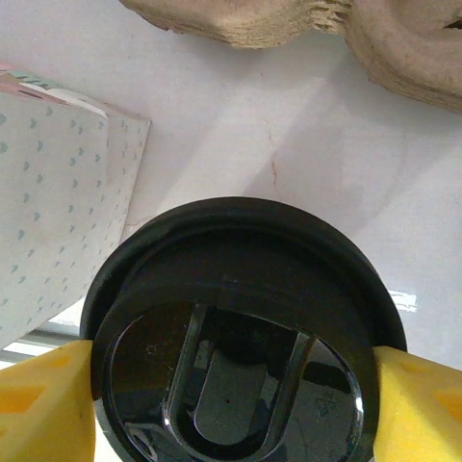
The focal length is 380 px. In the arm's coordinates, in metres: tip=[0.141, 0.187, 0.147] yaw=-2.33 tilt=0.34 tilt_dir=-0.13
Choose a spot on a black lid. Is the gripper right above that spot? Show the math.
Black lid: pixel (234, 318)
Spot straight below the gripper: (237, 366)
Gap right in the picture ≈ 0.001 m
Gap up in the picture ≈ 0.018 m
Picture right, in the arm's axes = (cos(yaw), sin(yaw)) = (cos(-2.33), sin(-2.33)) = (-0.688, -0.725)
Picture up, in the arm's axes = (-sin(yaw), cos(yaw)) = (0.725, -0.688)
Move = gap right × picture right + gap up × picture up = 0.001 × (-0.688, -0.725) + 0.018 × (0.725, -0.688) = (0.012, -0.013) m
Goal = tip + move = (0.141, 0.187) + (0.012, -0.013) = (0.153, 0.174) m
Length of the move = √(0.012² + (-0.013)²) = 0.018 m
Lined up (within 0.02 m)? 0.018 < 0.02, so yes
